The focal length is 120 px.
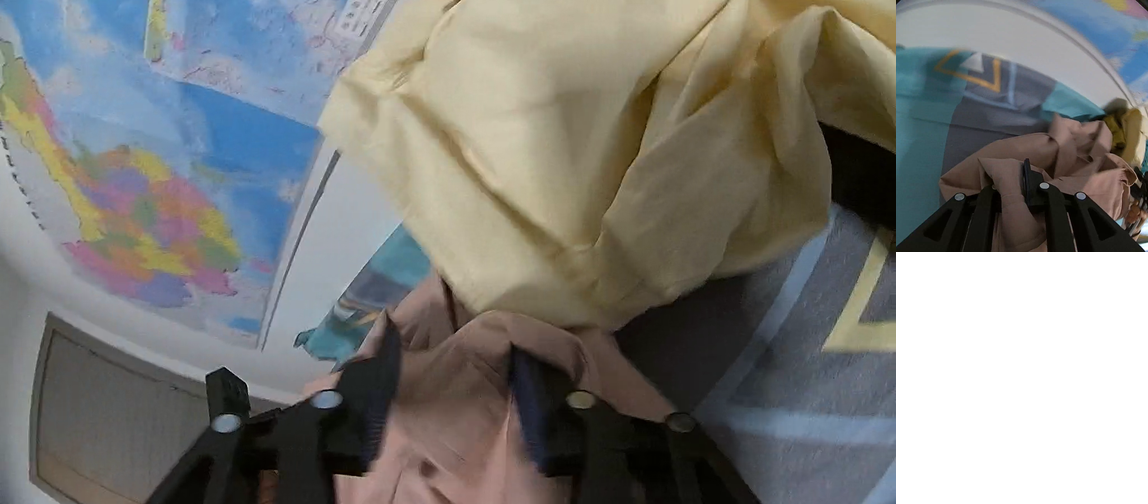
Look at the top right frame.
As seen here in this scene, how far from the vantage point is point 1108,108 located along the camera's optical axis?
0.953ft

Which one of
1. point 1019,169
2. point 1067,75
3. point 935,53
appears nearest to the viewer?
point 1019,169

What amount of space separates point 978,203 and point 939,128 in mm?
144

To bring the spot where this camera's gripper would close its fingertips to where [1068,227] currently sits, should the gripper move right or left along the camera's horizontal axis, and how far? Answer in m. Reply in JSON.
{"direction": "right", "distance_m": 0.030}

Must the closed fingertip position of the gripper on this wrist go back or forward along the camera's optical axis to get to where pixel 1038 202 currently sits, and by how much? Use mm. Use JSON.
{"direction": "back", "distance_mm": 62}

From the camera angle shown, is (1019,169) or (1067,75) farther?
(1067,75)

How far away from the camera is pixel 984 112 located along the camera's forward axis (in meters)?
0.184

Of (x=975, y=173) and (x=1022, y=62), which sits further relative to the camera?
(x=1022, y=62)

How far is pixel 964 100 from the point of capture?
18.2cm

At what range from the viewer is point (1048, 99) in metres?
0.227

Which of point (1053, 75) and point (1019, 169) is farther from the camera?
point (1053, 75)

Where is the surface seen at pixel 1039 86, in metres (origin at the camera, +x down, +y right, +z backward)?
(-0.070, 0.031, -0.206)

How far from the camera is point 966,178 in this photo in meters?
0.115

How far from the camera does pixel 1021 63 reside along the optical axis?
0.597ft

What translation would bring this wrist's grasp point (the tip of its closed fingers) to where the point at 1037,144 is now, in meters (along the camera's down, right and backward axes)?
(-0.019, 0.026, -0.031)

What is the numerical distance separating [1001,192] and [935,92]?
199mm

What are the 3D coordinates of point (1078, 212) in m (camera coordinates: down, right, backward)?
(0.051, 0.035, -0.053)

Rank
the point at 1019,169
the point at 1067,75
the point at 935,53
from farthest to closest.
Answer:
the point at 1067,75 → the point at 935,53 → the point at 1019,169

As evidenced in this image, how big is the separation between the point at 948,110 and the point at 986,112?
0.065m

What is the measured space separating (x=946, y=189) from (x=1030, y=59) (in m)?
0.217

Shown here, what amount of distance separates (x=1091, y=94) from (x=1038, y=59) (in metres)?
0.154

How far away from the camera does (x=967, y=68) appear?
0.569ft

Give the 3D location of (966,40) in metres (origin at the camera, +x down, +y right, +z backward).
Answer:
(-0.131, -0.080, -0.132)

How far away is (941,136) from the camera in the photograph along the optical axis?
0.492 ft

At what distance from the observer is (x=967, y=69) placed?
6.84 inches

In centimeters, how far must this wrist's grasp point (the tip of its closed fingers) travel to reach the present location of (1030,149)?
3.3

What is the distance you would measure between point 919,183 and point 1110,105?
46.5 centimetres
